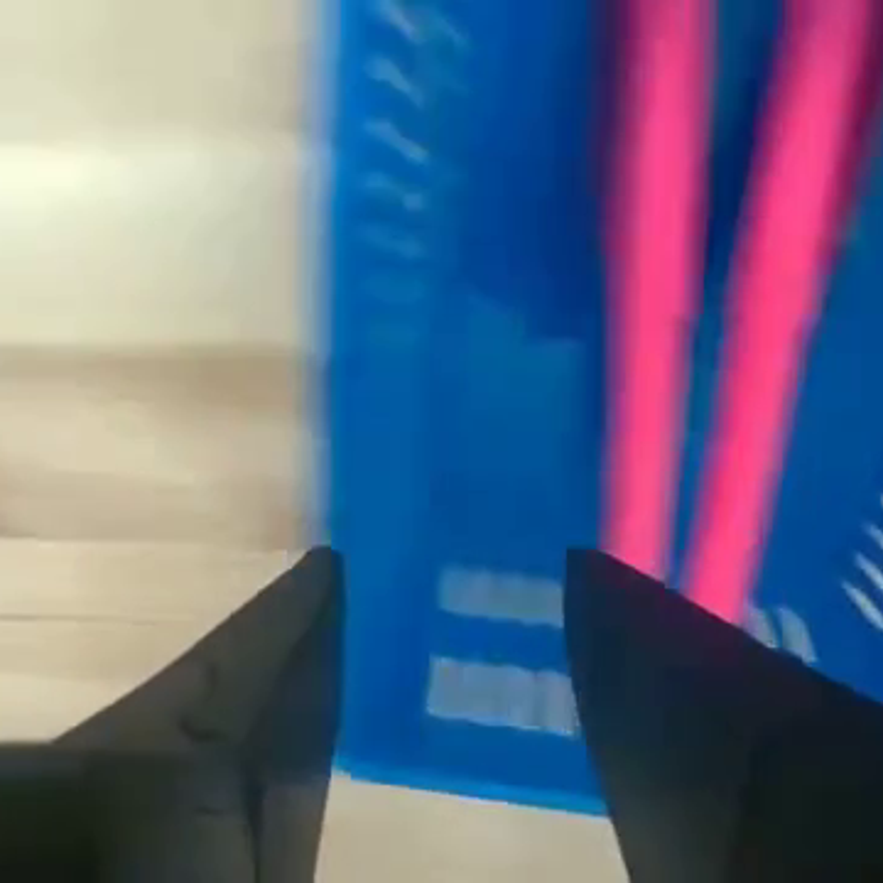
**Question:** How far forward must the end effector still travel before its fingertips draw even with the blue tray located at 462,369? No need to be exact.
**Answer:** 0.06 m

